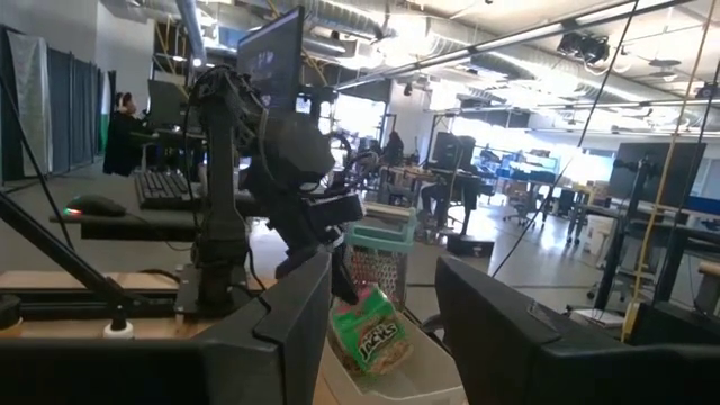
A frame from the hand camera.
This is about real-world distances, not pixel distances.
Question: Estimate the distance that separates point (582, 246) and point (375, 235).
Answer: ~226.5 in

Question: Estimate the distance that separates point (583, 277) and point (181, 92).
Answer: ~185.0 in

Question: Estimate the distance that separates point (609, 380) and point (327, 263).
Answer: ~2.7 in

Question: Estimate how far from the lens point (312, 336) is.
Answer: ~3.3 in

